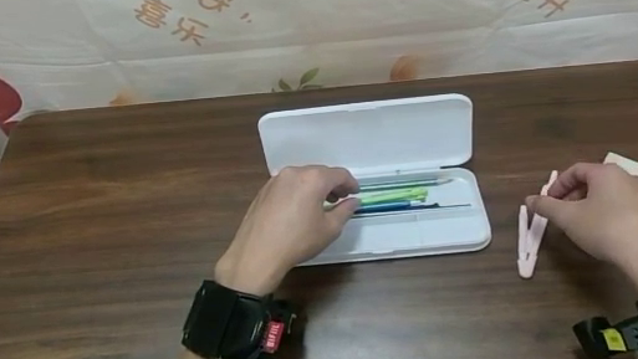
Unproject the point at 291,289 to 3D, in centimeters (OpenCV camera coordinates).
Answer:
(-2.5, 10.8, 56.8)

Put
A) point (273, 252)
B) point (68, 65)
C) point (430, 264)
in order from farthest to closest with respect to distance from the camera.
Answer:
point (68, 65) > point (430, 264) > point (273, 252)

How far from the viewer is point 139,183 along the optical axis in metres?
0.65

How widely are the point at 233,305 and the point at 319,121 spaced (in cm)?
21.1

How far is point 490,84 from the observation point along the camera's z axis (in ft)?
2.22

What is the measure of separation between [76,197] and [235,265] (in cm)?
28.0

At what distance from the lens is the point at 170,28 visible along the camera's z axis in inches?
23.02

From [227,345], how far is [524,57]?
0.47 m

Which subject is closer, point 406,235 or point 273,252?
point 273,252

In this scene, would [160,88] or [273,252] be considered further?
[160,88]

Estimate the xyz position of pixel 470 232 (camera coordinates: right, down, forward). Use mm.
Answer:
(138, 51, 561)

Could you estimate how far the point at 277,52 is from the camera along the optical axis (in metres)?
0.64

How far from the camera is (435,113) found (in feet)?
1.82

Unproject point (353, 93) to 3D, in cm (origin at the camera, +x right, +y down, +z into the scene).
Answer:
(4.3, -11.7, 71.4)

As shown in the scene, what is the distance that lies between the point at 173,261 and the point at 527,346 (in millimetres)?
324

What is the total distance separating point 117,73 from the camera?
0.66 metres

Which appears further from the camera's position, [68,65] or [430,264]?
[68,65]

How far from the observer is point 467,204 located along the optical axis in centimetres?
57.4

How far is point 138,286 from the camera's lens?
58.2 cm

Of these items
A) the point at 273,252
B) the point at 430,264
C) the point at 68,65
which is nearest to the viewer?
the point at 273,252

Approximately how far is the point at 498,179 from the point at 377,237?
5.53 inches

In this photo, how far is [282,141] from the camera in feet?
1.89

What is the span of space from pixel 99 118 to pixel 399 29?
1.283 feet
